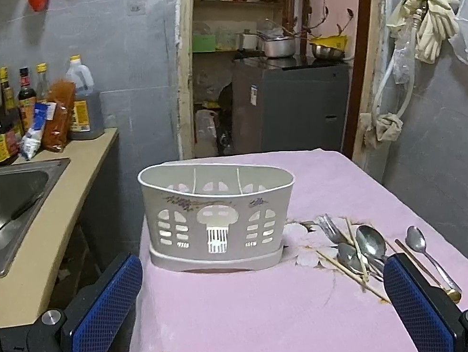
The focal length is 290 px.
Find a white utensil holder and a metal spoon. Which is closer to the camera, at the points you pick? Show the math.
White utensil holder: pixel (210, 217), depth ≈ 32.7 cm
Metal spoon: pixel (416, 242), depth ≈ 40.4 cm
Comparison: 32.7 < 40.4
Closer: white utensil holder
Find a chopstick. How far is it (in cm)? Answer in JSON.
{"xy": [324, 255], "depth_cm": 40.1}
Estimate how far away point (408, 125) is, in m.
1.052
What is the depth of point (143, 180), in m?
0.330
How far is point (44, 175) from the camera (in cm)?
57.3
